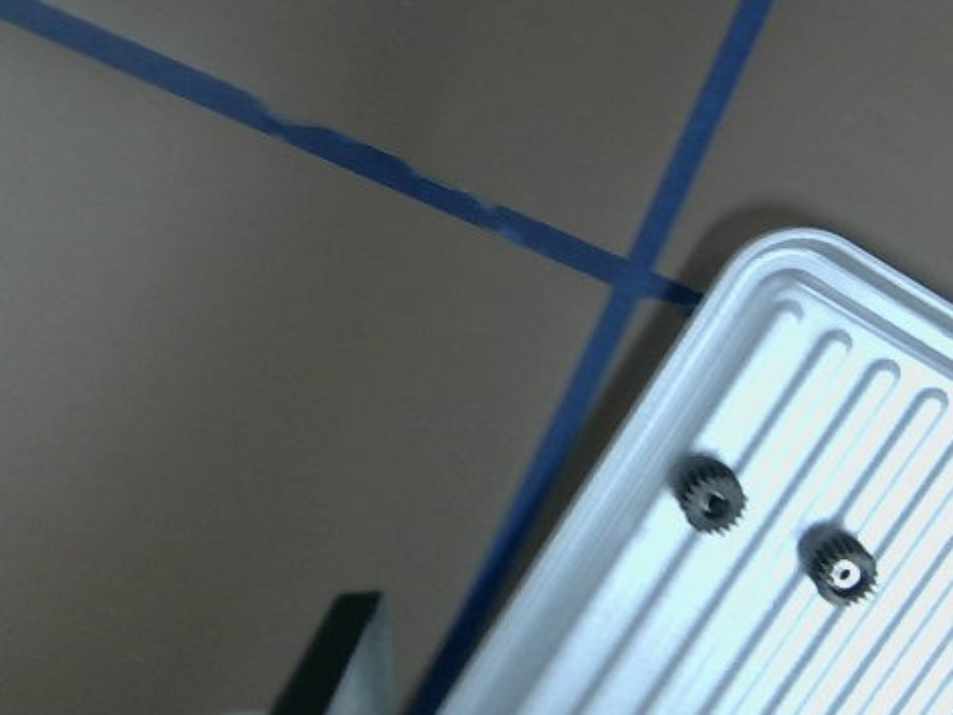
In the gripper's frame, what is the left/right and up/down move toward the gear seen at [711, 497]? Right 2.6 centimeters and down 3.6 centimeters
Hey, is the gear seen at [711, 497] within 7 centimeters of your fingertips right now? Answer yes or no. No
